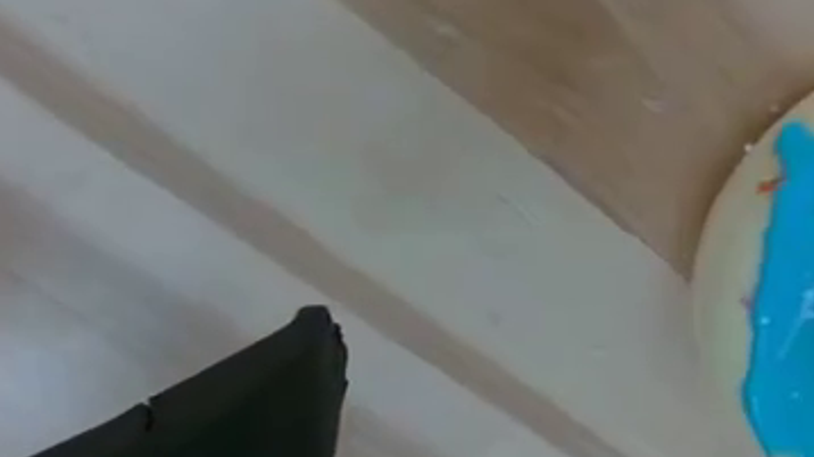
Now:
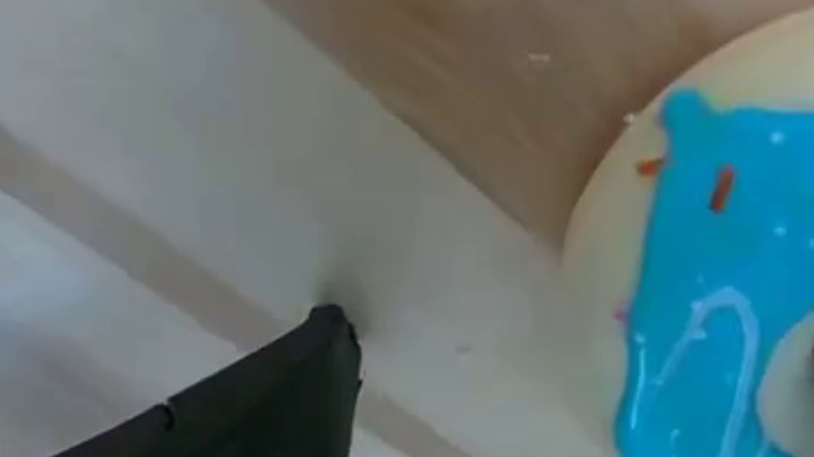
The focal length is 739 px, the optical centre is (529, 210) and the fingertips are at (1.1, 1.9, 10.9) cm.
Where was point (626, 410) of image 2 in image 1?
[751, 379]
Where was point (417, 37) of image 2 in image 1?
[558, 97]
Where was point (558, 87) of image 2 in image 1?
[672, 128]
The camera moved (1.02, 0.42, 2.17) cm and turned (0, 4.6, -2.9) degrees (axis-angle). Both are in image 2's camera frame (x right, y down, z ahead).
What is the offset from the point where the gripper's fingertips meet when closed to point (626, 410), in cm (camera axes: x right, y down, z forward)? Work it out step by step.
Match in image 1: (751, 379)
Lens distortion: small
With the camera's turn undone = (751, 379) rotated by (0, -4.6, 2.9) degrees = (679, 385)
Disparity in x = 679 - 626 = 53 px
Pixels from centre = 679 - 529 = 150 px
Depth = (focal length * move right - pixels from centre * move ahead) / disparity = (739 * 1.02 - 150 * 2.17) / 53 = (753.78 - 325.5) / 53 = 428.28 / 53 = 8.1 cm
Right of the camera = (x - centre x) * depth / focal length = (626 - 529) * 8.1 / 739 = 1.1 cm
Down from the camera = (y - centre y) * depth / focal length = (410 - 210) * 8.1 / 739 = 2.2 cm
Offset = (right, down, depth) - fingertips = (1.1, 2.2, 8.1) - (1.1, 1.9, 10.9) = (0.0, 0.3, -2.8) cm
Between the fingers? maybe
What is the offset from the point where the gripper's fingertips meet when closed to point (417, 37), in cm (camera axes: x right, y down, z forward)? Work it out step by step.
Match in image 1: (558, 97)
Lens distortion: small
With the camera's turn undone = (558, 97) rotated by (0, -4.6, 2.9) degrees = (504, 97)
Disparity in x = 504 - 417 = 87 px
Pixels from centre = 504 - 529 = -25 px
Depth = (focal length * move right - pixels from centre * move ahead) / disparity = (739 * 1.02 - (-25) * 2.17) / 87 = (753.78 - (-54.25)) / 87 = 808.03 / 87 = 9.3 cm
Right of the camera = (x - centre x) * depth / focal length = (417 - 529) * 9.3 / 739 = -1.4 cm
Down from the camera = (y - centre y) * depth / focal length = (37 - 210) * 9.3 / 739 = -2.2 cm
Offset = (right, down, depth) - fingertips = (-1.4, -2.2, 9.3) - (1.1, 1.9, 10.9) = (-2.5, -4.1, -1.6) cm
Between the fingers? no
